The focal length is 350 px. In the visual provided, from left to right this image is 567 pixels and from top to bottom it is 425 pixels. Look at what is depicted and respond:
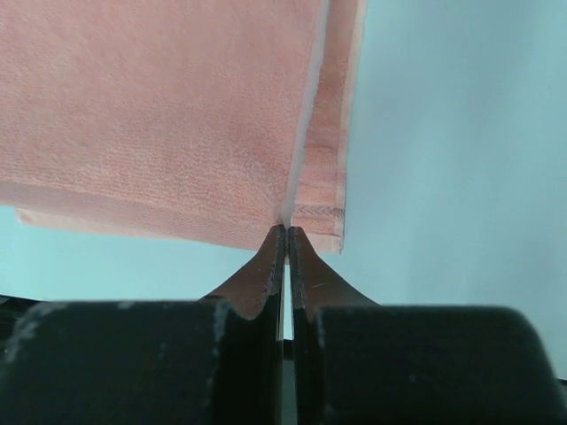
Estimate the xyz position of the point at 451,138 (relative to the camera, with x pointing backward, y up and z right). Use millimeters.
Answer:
(-253, 52, 122)

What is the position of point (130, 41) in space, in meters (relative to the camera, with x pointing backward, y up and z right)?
(-0.229, 0.112, -0.103)

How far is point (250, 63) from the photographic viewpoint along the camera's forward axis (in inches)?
8.46

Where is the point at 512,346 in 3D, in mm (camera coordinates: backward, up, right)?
(-33, -13, 22)

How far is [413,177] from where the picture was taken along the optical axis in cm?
26.8

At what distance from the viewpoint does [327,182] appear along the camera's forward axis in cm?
27.5

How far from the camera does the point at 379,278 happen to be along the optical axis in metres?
0.299

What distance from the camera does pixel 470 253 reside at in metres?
0.275

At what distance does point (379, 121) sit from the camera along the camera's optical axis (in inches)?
10.32

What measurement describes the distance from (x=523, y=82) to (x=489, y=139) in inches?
1.62

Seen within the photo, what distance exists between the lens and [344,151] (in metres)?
0.269

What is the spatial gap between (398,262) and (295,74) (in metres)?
0.174

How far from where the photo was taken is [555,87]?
231mm

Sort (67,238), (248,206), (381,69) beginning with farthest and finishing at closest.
(67,238) → (381,69) → (248,206)

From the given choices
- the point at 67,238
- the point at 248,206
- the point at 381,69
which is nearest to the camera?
the point at 248,206

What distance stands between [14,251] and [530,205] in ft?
1.675

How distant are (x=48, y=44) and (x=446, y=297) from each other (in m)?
0.362

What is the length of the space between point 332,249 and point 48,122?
23.5 cm

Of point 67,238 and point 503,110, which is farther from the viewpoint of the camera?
point 67,238

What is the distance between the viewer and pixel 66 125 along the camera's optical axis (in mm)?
246

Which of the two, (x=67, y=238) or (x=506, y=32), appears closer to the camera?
(x=506, y=32)

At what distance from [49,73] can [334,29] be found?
20.5cm
